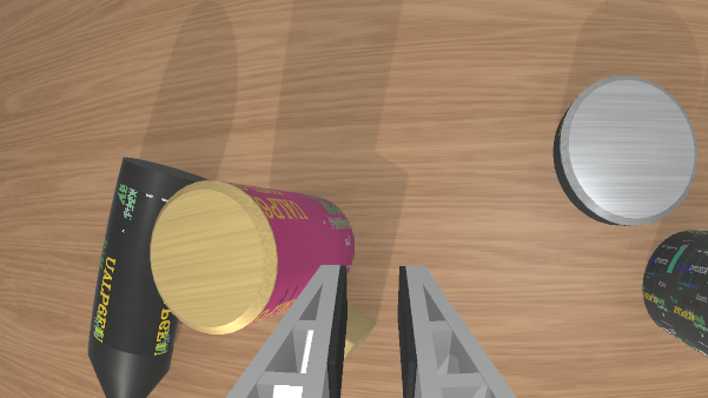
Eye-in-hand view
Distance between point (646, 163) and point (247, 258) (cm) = 20.7
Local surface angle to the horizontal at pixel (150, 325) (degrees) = 60
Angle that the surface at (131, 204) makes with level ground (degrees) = 7
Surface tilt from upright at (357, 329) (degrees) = 0
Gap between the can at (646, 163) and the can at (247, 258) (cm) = 13.0
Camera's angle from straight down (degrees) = 16
